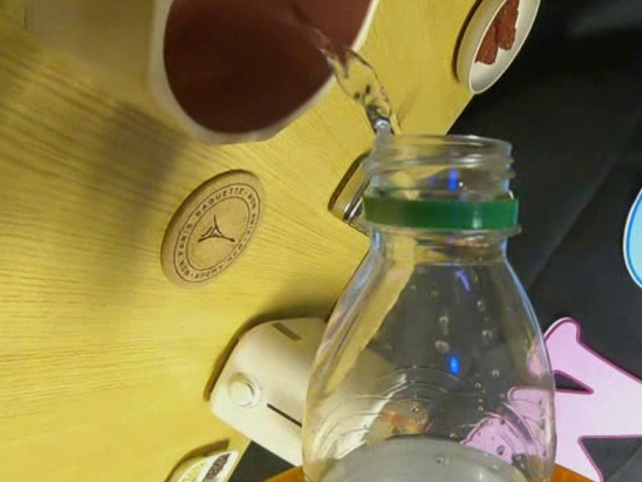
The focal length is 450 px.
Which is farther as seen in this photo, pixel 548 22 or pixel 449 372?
pixel 548 22

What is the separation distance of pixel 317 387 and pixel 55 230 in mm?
164

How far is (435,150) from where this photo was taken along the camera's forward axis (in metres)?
0.085

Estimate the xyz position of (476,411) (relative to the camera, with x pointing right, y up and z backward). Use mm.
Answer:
(30, -39, -80)

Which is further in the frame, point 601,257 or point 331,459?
point 601,257

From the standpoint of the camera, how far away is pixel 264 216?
0.346 meters

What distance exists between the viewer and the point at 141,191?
0.754ft

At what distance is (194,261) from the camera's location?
0.299 meters

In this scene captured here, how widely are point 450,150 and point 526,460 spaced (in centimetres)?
7.8

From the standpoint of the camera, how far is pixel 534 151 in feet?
2.172

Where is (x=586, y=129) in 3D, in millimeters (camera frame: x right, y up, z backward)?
(429, 226, -637)

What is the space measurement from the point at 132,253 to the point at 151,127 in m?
0.083

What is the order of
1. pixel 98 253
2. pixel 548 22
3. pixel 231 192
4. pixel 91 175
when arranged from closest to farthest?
pixel 91 175 < pixel 98 253 < pixel 231 192 < pixel 548 22

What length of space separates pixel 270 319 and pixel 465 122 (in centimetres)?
50.3

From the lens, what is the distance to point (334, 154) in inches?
15.28

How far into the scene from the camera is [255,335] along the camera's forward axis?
40.6 cm

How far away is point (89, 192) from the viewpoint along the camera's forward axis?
0.199 m
